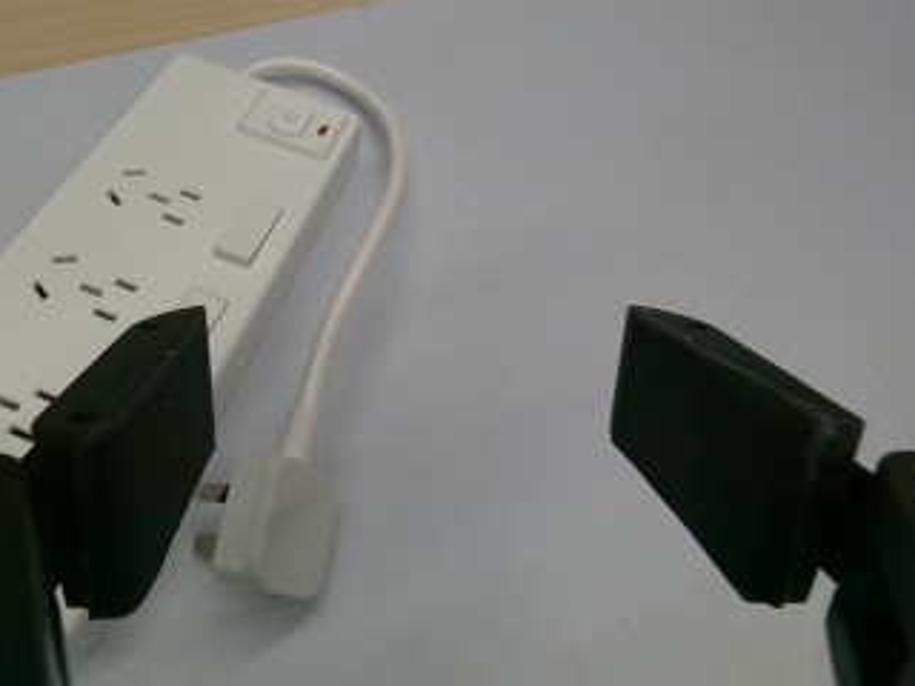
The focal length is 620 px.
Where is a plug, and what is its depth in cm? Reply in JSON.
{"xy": [267, 550], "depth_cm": 16.1}
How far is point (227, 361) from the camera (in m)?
0.199
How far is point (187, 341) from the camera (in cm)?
9.3
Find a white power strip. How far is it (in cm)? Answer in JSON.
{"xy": [178, 224], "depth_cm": 21.9}
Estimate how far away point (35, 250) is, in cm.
20.8
